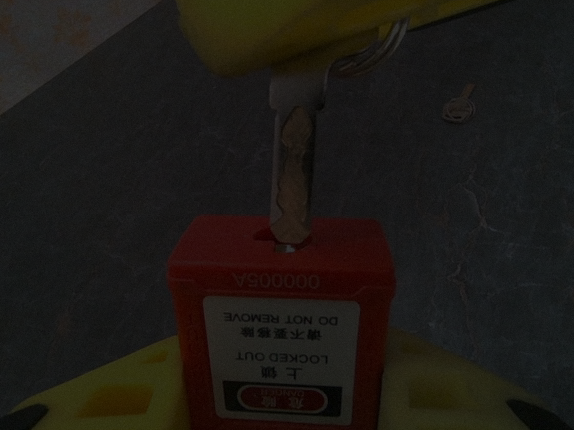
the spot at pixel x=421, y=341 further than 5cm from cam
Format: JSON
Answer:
{"result": true}
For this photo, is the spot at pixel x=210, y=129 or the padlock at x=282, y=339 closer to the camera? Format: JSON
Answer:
{"result": "padlock at x=282, y=339"}
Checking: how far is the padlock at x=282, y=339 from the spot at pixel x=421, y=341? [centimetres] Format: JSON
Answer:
{"result_cm": 3.2}
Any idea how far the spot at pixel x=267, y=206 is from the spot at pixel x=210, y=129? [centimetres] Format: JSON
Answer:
{"result_cm": 12.3}
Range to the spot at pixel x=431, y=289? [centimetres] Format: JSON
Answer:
{"result_cm": 25.5}
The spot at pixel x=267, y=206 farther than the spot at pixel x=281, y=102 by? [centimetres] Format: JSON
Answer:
{"result_cm": 25.6}
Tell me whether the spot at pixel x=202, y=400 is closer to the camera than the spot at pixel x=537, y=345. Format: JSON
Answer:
{"result": true}
